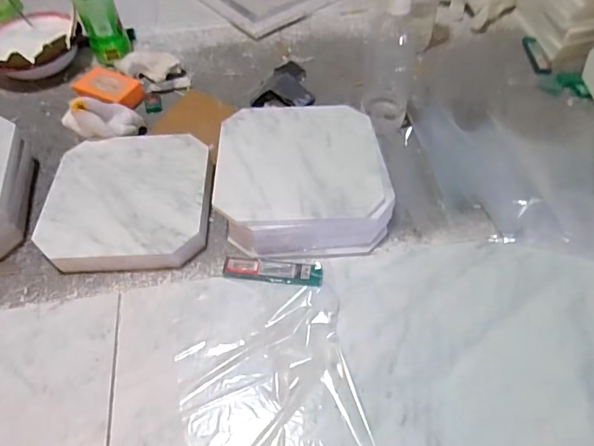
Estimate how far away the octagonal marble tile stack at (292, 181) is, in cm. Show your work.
Edges: (212, 193), (395, 194)
Actual size ≈ 23.6 cm
Size in the image = √((395 - 212)² + (194 - 193)²) = 183 px
Focal length ≈ 450 px
Depth = focal length × actual size / size in the image = 450 × 23.6 / 183 = 58.0 cm
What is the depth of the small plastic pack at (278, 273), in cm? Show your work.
Edges: (223, 267), (322, 276)
Actual size ≈ 11.5 cm
Size in the image = √((322 - 223)² + (276 - 267)²) = 99 px
Depth = focal length × actual size / size in the image = 450 × 11.5 / 99 = 52.3 cm
